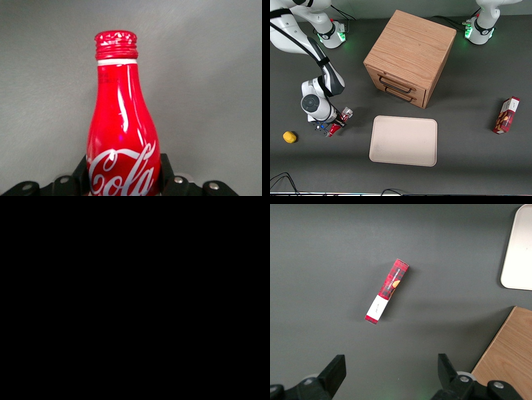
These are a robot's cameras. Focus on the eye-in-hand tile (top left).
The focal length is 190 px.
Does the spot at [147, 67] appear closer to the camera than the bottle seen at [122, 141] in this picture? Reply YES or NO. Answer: NO
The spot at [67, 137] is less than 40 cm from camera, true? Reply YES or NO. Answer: YES
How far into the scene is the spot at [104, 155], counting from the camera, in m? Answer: Estimated at 0.114 m.
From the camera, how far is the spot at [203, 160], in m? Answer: It's about 0.244 m away.
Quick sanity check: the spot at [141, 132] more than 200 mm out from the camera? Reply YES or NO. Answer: NO
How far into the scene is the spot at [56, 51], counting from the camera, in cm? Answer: It's roughly 22.2 cm from the lens.
